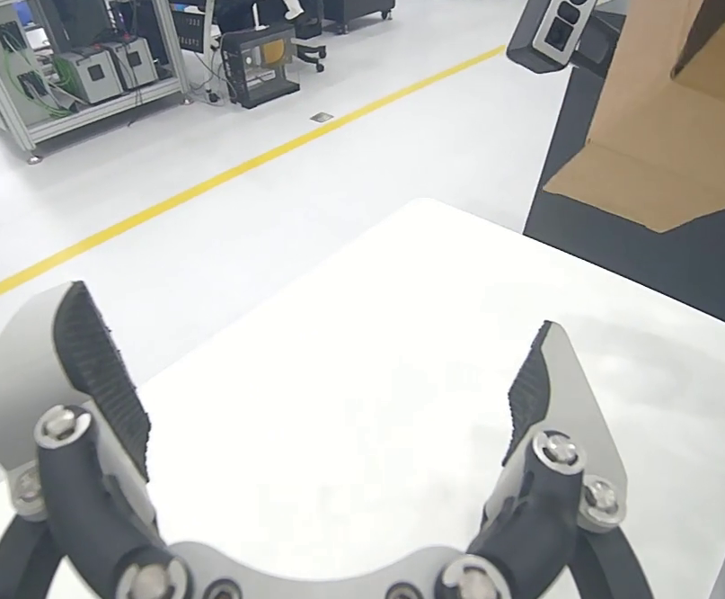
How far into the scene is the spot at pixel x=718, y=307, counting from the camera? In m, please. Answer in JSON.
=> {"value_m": 1.15}
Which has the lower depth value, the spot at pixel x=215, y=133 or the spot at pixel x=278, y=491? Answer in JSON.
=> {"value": "spot at pixel x=278, y=491"}
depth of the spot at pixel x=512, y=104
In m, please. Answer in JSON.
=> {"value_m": 2.82}
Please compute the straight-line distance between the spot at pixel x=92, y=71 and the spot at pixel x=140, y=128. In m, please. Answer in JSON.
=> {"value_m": 0.42}
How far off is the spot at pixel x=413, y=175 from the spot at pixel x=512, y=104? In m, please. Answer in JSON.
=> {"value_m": 1.10}
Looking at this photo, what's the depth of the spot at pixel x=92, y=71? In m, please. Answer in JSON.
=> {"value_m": 2.40}
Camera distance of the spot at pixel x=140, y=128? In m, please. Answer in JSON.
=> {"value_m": 2.70}
